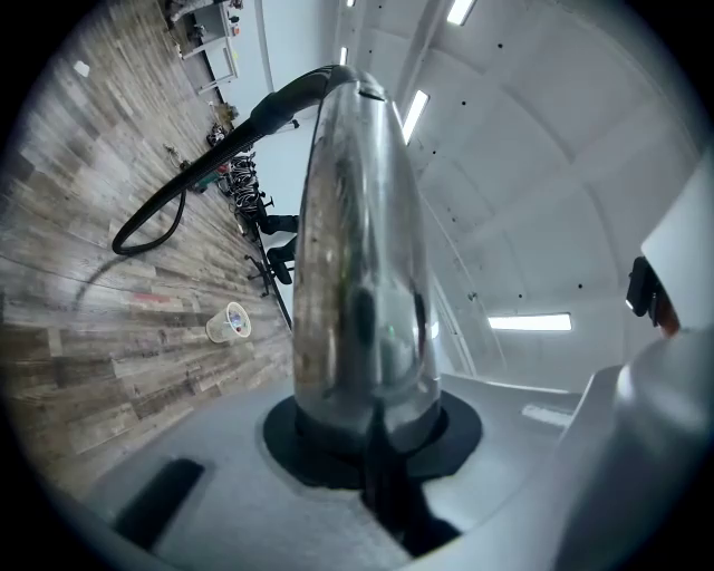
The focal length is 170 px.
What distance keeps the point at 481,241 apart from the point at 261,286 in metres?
3.830

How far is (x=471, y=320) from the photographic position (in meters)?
3.239

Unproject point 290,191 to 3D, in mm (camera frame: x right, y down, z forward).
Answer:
(-1594, -2021, 3254)

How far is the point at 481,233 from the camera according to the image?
8.607 ft

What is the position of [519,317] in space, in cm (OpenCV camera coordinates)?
(193.1, 41.6, 165.1)

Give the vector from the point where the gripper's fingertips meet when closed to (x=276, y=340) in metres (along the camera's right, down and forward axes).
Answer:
(-1.187, 0.712, 1.958)

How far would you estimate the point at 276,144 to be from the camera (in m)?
3.391

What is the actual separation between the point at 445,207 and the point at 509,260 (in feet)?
5.160

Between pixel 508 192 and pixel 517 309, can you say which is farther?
pixel 517 309

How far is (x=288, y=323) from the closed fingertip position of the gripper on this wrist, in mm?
3178

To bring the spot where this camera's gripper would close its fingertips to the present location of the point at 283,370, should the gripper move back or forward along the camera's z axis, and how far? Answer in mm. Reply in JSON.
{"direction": "forward", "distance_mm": 1724}

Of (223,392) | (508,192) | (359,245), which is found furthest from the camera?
(508,192)

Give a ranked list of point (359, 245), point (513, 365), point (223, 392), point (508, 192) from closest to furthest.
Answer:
1. point (359, 245)
2. point (223, 392)
3. point (508, 192)
4. point (513, 365)

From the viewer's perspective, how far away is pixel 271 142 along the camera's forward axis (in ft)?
11.080

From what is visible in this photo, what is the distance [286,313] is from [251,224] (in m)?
1.780

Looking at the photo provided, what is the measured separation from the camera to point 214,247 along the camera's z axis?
4.624ft

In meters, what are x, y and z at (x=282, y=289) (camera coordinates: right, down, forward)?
(-1.508, 0.102, 2.977)

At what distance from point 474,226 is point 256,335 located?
12.201 ft

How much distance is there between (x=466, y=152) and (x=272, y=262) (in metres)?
3.470

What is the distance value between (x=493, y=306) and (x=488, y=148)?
9.246 ft

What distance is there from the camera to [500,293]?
2.693 meters

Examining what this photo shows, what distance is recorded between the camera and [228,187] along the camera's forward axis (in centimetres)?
195.0

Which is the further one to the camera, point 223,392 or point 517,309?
point 517,309

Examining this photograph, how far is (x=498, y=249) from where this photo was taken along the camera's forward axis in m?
2.444

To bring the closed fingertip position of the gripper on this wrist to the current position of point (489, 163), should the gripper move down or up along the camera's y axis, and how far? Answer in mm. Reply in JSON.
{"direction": "up", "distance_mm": 1863}

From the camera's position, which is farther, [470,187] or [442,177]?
[442,177]

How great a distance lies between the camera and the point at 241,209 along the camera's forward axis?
2443mm
